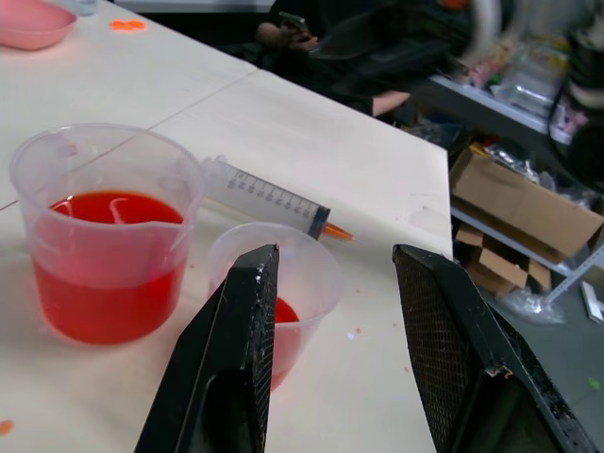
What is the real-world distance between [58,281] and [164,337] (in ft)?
0.264

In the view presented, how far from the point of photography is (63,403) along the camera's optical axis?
0.673 ft

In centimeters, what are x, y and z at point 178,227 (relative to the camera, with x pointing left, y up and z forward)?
(6.3, 0.0, 19.1)

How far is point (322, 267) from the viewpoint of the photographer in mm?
239

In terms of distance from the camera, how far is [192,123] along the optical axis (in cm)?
48.1

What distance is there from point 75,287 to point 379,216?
34.2cm

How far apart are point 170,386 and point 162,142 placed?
207mm

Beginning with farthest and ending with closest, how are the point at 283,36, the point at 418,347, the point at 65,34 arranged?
the point at 283,36, the point at 65,34, the point at 418,347

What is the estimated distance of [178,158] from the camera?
0.240 meters

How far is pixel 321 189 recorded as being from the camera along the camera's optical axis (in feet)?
1.506

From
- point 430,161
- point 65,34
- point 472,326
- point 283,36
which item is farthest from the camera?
point 283,36

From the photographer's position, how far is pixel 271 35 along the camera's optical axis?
3.862 feet

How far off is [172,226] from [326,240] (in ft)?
0.717

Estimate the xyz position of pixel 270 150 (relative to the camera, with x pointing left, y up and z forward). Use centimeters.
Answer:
(4.1, 10.1, 49.2)

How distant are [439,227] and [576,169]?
0.197 m

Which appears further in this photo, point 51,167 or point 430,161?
point 430,161

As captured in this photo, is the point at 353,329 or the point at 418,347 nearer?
the point at 418,347

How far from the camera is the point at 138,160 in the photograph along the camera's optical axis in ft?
0.802

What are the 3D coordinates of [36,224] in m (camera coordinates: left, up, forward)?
(0.129, 0.001, 0.179)

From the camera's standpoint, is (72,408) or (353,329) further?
(353,329)

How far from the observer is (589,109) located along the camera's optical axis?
26.8cm

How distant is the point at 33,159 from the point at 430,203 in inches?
18.47

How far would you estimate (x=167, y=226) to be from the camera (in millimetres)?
186
